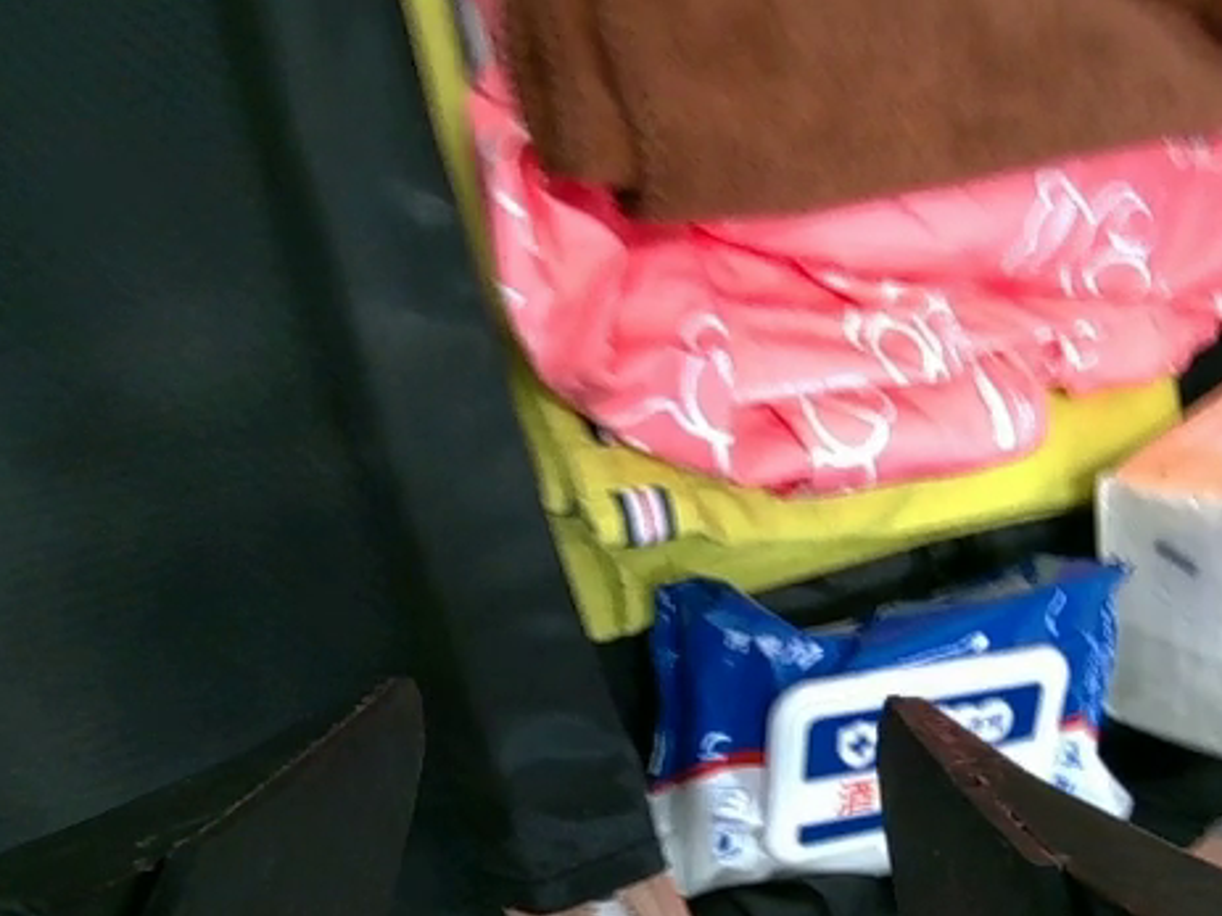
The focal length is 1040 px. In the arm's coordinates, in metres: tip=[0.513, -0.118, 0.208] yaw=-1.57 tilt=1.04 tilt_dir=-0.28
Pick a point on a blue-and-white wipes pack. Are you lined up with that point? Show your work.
Blue-and-white wipes pack: pixel (766, 787)
Going straight down, the gripper lands at: (505, 701)
Gap right in the picture ≈ 0.088 m
Gap up in the picture ≈ -0.024 m
Picture right, in the arm's axes = (cos(yaw), sin(yaw)) = (cos(-1.57), sin(-1.57)) = (0.001, -1.000)
Picture up, in the arm's axes = (-sin(yaw), cos(yaw)) = (1.000, 0.001)
Move = gap right × picture right + gap up × picture up = 0.088 × (0.001, -1.000) + (-0.024) × (1.000, 0.001) = (-0.024, -0.088) m
New position = tip + move = (0.513, -0.118) + (-0.024, -0.088) = (0.489, -0.206) m
Distance to move = √((-0.024)² + (-0.088)²) = 0.091 m
Lined up (within 0.02 m)? 0.091 ≥ 0.02, so no
